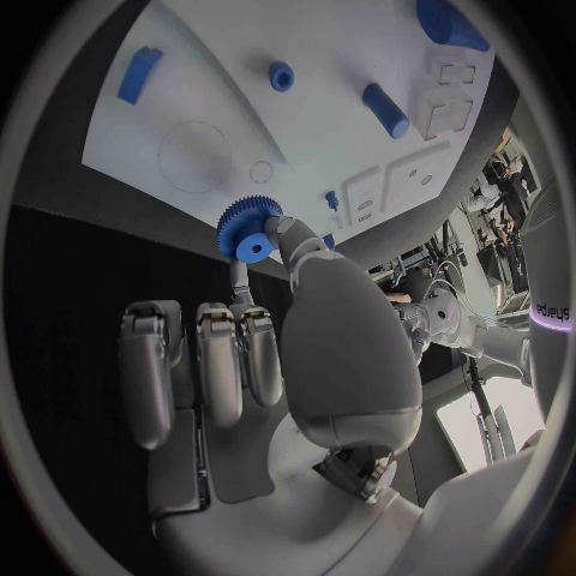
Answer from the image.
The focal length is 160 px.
How far into the scene is the spot at 179,250, counting from the camera? Roughly is fine.
203 mm.

What's the depth to the board near 239,121? Roughly is fine.
92 mm.

Is the spot at 419,276 further away from the camera than the spot at 257,115?
Yes.

What distance separates the spot at 414,288 from the camera? Roughly is fine.
1347 mm.

What's the depth to the spot at 234,133? Roughly is fine.
99 mm.

Give an estimate of the distance between the spot at 257,115 and the spot at 156,190. Roughly is fine.
103 mm.

please estimate depth for the spot at 192,143
Roughly is fine.
92 mm.

